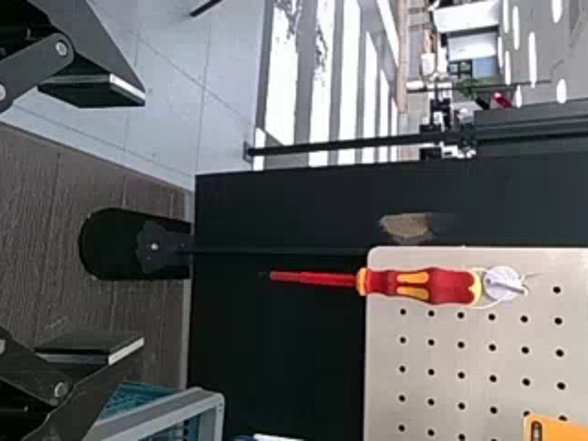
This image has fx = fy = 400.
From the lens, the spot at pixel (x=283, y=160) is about 96.2 inches away.
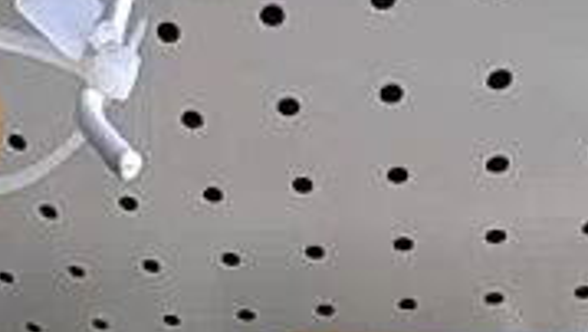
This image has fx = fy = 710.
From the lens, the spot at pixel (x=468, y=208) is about 9.2 inches away.
